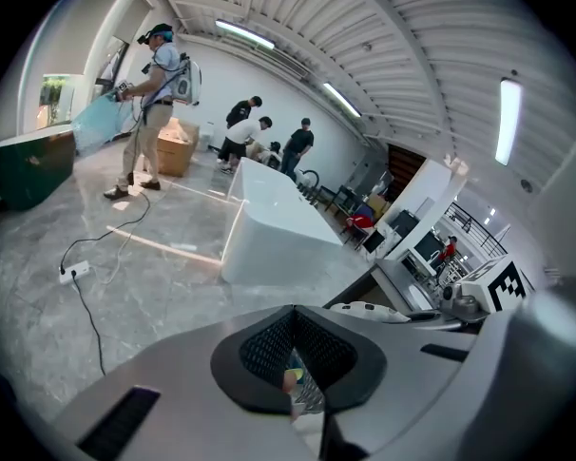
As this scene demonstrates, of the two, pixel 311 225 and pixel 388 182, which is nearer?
pixel 311 225

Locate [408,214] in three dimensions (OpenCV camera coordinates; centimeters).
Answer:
(270.2, -37.9, 266.4)

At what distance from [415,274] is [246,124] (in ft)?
13.792

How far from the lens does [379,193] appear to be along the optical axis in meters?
3.606

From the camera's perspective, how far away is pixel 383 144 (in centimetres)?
344.6

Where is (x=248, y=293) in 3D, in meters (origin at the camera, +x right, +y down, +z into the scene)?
(-0.291, 0.460, 0.988)

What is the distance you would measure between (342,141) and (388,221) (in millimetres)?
3070

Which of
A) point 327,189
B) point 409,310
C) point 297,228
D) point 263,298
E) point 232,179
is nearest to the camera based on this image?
point 409,310

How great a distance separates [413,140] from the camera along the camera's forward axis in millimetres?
2376

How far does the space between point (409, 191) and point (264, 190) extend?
3.197m

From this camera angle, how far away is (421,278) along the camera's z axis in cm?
200.4

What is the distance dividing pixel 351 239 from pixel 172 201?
3.236 meters

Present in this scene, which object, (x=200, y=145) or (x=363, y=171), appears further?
(x=363, y=171)

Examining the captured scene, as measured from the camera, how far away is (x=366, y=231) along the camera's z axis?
2.614 m

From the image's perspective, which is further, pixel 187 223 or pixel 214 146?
pixel 214 146

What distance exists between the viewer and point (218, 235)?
1285 millimetres

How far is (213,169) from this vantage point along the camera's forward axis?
246.4cm

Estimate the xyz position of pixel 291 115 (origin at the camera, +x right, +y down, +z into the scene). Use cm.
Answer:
(7.3, -319.8, 339.7)

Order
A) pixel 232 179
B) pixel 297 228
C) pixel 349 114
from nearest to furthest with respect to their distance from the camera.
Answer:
1. pixel 297 228
2. pixel 232 179
3. pixel 349 114

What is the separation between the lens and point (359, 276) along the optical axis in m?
2.036

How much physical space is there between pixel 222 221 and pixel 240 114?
2.477 meters

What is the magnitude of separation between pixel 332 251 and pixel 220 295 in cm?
85.2

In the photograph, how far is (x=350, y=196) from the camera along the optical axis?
11.059ft
